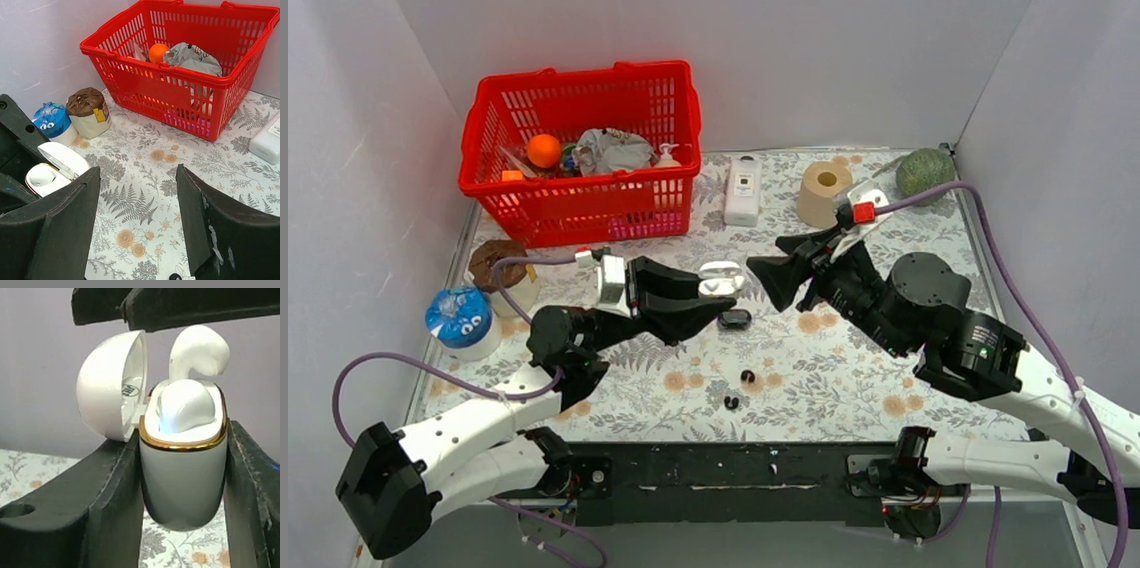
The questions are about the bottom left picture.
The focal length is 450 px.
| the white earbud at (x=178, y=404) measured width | 1.4 cm. |
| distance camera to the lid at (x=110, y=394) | 11.1 cm. |
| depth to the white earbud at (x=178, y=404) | 11.0 cm. |
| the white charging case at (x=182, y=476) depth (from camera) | 10.8 cm. |
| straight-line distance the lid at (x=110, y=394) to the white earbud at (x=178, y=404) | 1.7 cm. |
